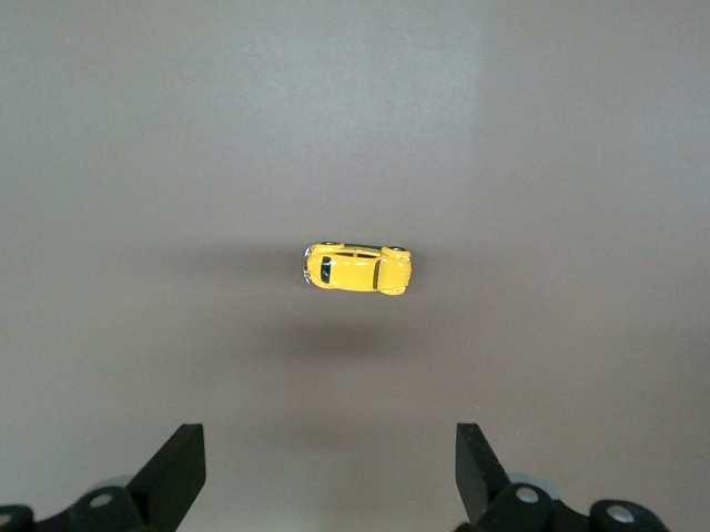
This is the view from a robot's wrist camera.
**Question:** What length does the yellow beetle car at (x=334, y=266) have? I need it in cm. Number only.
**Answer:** 10.8

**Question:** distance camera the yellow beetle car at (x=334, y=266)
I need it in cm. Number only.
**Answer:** 41.7

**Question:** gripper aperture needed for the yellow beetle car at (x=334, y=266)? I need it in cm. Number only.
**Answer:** 4.6

